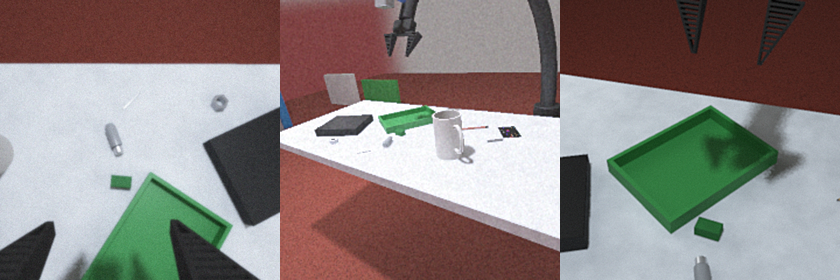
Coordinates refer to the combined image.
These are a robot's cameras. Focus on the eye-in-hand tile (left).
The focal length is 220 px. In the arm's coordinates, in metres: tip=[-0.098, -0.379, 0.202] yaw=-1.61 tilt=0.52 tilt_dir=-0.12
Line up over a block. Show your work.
Block: at (121, 181)
Where the gripper would land: (117, 203)
Gap right in the picture ≈ 0.008 m
Gap up in the picture ≈ 0.037 m
Picture right, in the arm's axes = (cos(yaw), sin(yaw)) = (cos(-1.61), sin(-1.61)) = (-0.039, -0.999)
Picture up, in the arm's axes = (-sin(yaw), cos(yaw)) = (0.999, -0.039)
Move = gap right · picture right + gap up · picture up = 0.008 · (-0.039, -0.999) + 0.037 · (0.999, -0.039) = (0.037, -0.009) m
Target = tip + move = (-0.098, -0.379) + (0.037, -0.009) = (-0.061, -0.388) m
Distance to move = √(0.037² + (-0.009)²) = 0.038 m
Lined up before moving (within 0.02 m)? 0.038 ≥ 0.02, so no
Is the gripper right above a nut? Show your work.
Nut: at (223, 101)
Where the gripper would land: (117, 203)
Gap right in the picture ≈ 0.196 m
Gap up in the picture ≈ 0.182 m
Picture right, in the arm's axes = (cos(yaw), sin(yaw)) = (cos(-1.61), sin(-1.61)) = (-0.039, -0.999)
Picture up, in the arm's axes = (-sin(yaw), cos(yaw)) = (0.999, -0.039)
Move = gap right · picture right + gap up · picture up = 0.196 · (-0.039, -0.999) + 0.182 · (0.999, -0.039) = (0.174, -0.203) m
Target = tip + move = (-0.098, -0.379) + (0.174, -0.203) = (0.076, -0.582) m
Distance to move = √(0.174² + (-0.203)²) = 0.267 m
Lined up (within 0.02 m)? 0.267 ≥ 0.02, so no
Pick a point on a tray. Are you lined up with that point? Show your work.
Tray: at (147, 259)
Where the gripper would land: (117, 203)
Gap right in the picture ≈ 0.050 m
Gap up in the picture ≈ -0.090 m
Picture right, in the arm's axes = (cos(yaw), sin(yaw)) = (cos(-1.61), sin(-1.61)) = (-0.039, -0.999)
Picture up, in the arm's axes = (-sin(yaw), cos(yaw)) = (0.999, -0.039)
Move = gap right · picture right + gap up · picture up = 0.050 · (-0.039, -0.999) + (-0.090) · (0.999, -0.039) = (-0.092, -0.046) m
Target = tip + move = (-0.098, -0.379) + (-0.092, -0.046) = (-0.190, -0.425) m
Distance to move = √((-0.092)² + (-0.046)²) = 0.103 m
Lined up (within 0.02 m)? 0.103 ≥ 0.02, so no
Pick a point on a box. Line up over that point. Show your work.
Box: at (269, 164)
Where the gripper would land: (117, 203)
Gap right in the picture ≈ 0.256 m
Gap up in the picture ≈ 0.062 m
Picture right, in the arm's axes = (cos(yaw), sin(yaw)) = (cos(-1.61), sin(-1.61)) = (-0.039, -0.999)
Picture up, in the arm's axes = (-sin(yaw), cos(yaw)) = (0.999, -0.039)
Move = gap right · picture right + gap up · picture up = 0.256 · (-0.039, -0.999) + 0.062 · (0.999, -0.039) = (0.052, -0.258) m
Target = tip + move = (-0.098, -0.379) + (0.052, -0.258) = (-0.046, -0.637) m
Distance to move = √(0.052² + (-0.258)²) = 0.263 m
Lined up before moving (within 0.02 m)? 0.263 ≥ 0.02, so no
